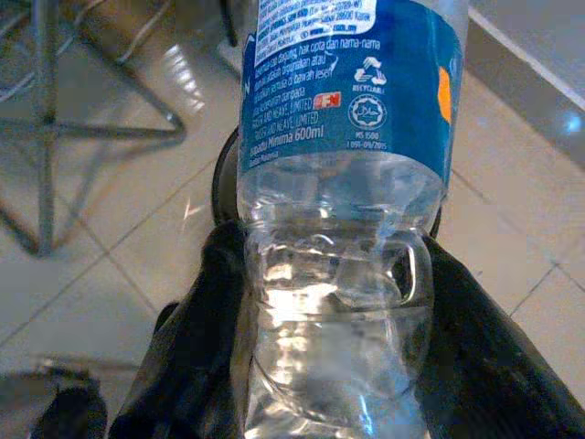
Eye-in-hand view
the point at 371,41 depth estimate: 0.068 meters
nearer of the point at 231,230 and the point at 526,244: the point at 231,230
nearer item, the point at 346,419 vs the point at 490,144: the point at 346,419
